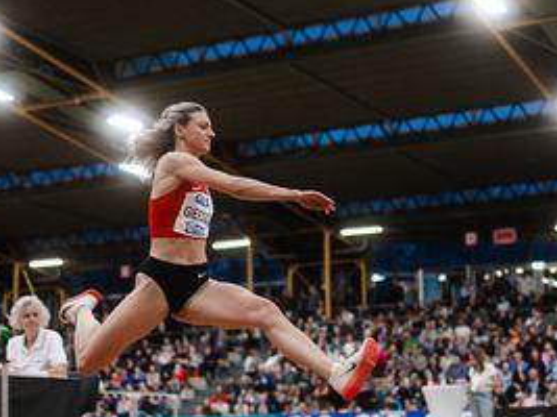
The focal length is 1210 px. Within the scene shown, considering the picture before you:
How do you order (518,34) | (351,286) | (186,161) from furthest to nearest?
1. (351,286)
2. (518,34)
3. (186,161)

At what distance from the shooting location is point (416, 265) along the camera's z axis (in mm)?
41179

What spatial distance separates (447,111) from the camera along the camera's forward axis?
29312 mm

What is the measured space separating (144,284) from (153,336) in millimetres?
35225

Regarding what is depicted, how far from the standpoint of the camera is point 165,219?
6.06 meters

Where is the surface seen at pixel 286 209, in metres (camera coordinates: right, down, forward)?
(0.26, 0.03, 37.84)

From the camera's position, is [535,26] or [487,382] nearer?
[487,382]

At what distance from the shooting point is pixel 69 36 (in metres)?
25.1

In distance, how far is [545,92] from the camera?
87.5 feet

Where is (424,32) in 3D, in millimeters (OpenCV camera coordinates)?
(2856, -3446, 23660)

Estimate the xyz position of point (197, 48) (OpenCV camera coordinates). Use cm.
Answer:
(-175, -343, 2609)

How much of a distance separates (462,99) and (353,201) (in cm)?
1009

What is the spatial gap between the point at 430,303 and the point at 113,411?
395 inches

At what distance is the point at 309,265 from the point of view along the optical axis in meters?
41.0

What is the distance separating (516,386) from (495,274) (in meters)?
10.8

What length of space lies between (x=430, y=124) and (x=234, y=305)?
25087mm

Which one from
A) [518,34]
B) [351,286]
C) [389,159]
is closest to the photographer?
[518,34]

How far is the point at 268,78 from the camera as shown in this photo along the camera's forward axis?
26257mm

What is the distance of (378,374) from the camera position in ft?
102

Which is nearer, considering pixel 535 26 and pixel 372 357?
pixel 372 357

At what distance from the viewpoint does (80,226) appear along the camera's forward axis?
40.8 m

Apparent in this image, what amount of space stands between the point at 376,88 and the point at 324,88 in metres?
1.19

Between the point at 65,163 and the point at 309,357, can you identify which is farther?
the point at 65,163
